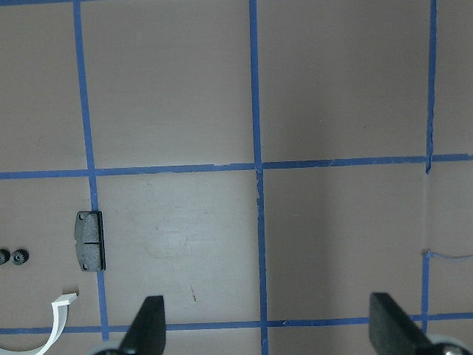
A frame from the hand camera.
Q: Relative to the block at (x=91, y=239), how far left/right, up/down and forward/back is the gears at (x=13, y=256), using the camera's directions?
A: Left: 4.6 inches, down: 1.0 inches and forward: 0.1 inches.
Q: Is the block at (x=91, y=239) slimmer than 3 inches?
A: Yes.
